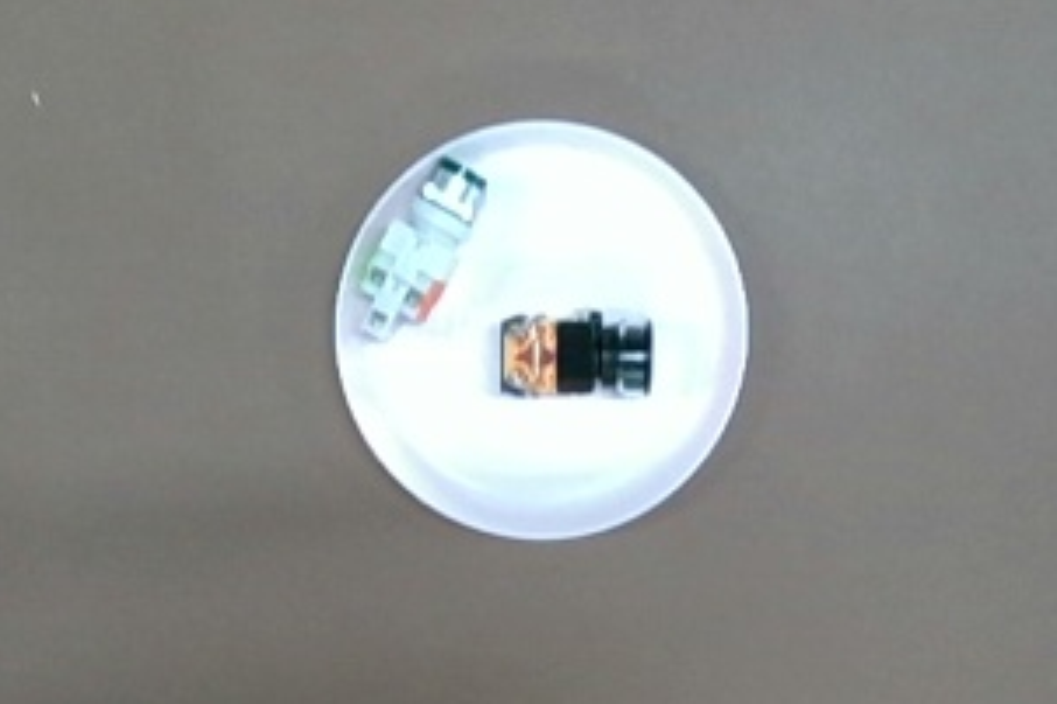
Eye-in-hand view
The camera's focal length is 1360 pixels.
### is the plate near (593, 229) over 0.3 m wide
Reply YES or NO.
NO

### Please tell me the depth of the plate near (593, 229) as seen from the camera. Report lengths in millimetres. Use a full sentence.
The distance from the camera to the plate near (593, 229) is 609 mm.

